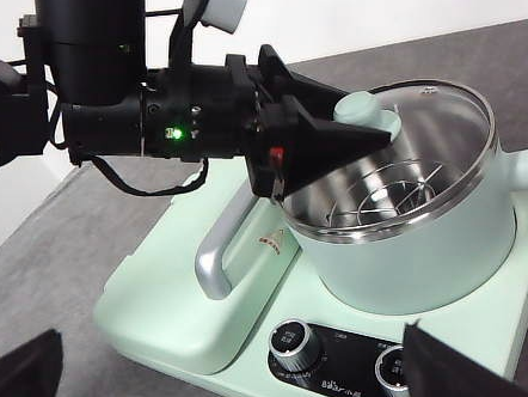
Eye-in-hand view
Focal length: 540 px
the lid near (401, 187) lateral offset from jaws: Right by 5.0 inches.
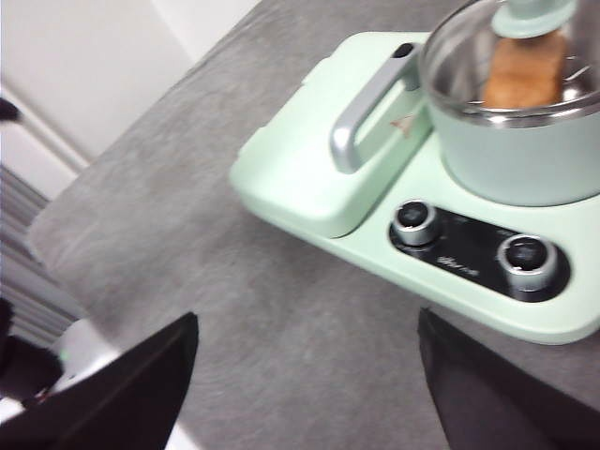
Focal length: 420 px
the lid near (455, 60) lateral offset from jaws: Right by 4.4 inches.
